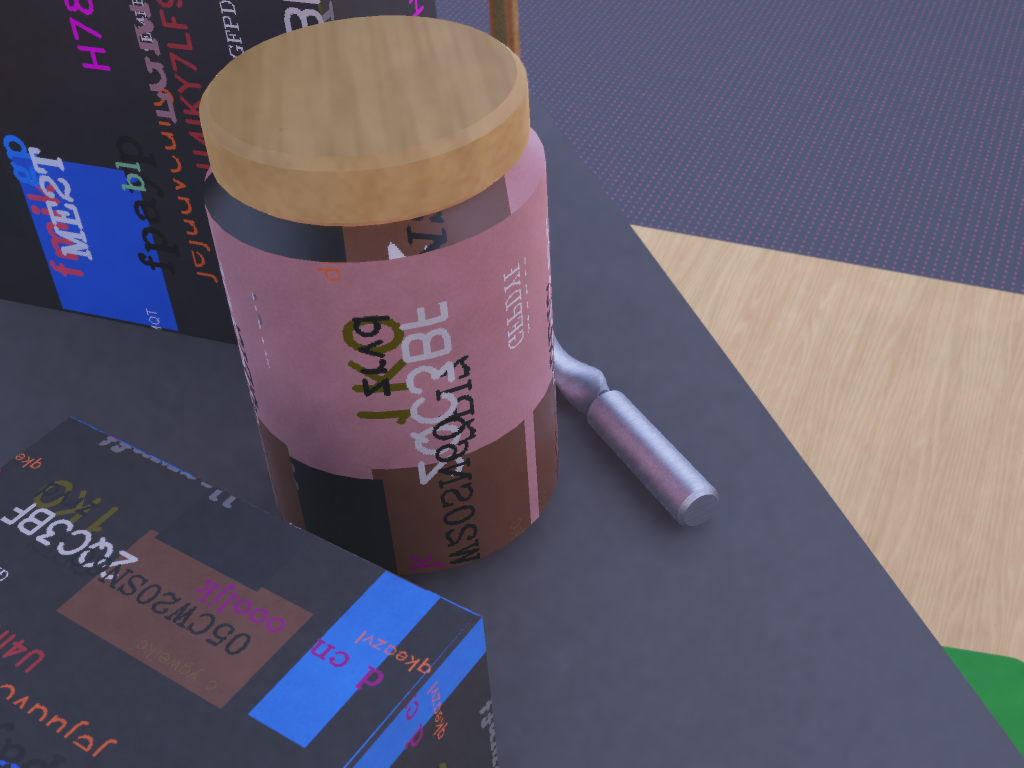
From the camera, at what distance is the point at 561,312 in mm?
386

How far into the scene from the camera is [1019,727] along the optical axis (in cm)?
60.6

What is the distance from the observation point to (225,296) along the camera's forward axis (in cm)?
37.0

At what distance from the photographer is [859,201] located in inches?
82.70

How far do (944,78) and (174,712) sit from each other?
2457 mm

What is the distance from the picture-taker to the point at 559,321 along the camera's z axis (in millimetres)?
382

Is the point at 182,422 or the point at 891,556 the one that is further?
the point at 891,556

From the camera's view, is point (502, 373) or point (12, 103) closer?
point (502, 373)

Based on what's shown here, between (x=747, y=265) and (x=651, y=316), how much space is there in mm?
550

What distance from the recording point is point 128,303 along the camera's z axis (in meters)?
0.386

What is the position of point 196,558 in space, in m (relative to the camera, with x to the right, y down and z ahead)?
(-0.056, 0.031, 0.230)

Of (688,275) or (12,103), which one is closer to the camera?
(12,103)

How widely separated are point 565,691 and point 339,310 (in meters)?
0.096

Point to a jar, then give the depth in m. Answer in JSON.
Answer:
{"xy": [389, 283], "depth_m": 0.248}

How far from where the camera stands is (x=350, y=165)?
0.772 feet

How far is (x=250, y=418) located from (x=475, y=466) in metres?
0.096

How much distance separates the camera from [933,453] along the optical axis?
2.474ft

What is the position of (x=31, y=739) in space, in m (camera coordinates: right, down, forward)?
(-0.075, 0.056, 0.202)
